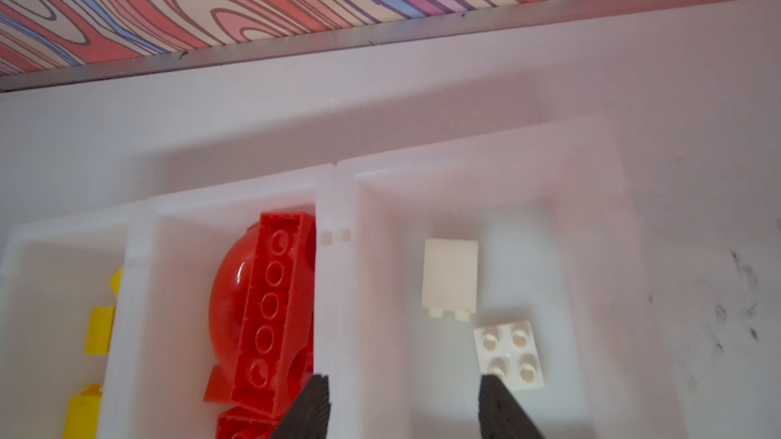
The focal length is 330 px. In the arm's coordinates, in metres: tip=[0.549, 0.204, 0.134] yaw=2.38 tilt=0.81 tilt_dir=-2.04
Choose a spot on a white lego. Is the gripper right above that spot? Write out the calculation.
White lego: pixel (507, 352)
Spot straight below the gripper: (449, 352)
Gap right in the image ≈ 0.033 m
Gap up in the image ≈ 0.001 m
Image right, in the arm's axes = (cos(yaw), sin(yaw)) = (cos(2.38), sin(2.38)) = (-0.724, 0.690)
Image up, in the arm's axes = (-sin(yaw), cos(yaw)) = (-0.690, -0.724)
Move = gap right × image right + gap up × image up = 0.033 × (-0.724, 0.690) + 0.001 × (-0.690, -0.724) = (-0.025, 0.022) m
New position = tip + move = (0.549, 0.204) + (-0.025, 0.022) = (0.524, 0.226) m
Distance to move = √((-0.025)² + 0.022²) = 0.033 m
Lined up (within 0.02 m)? 0.033 ≥ 0.02, so no
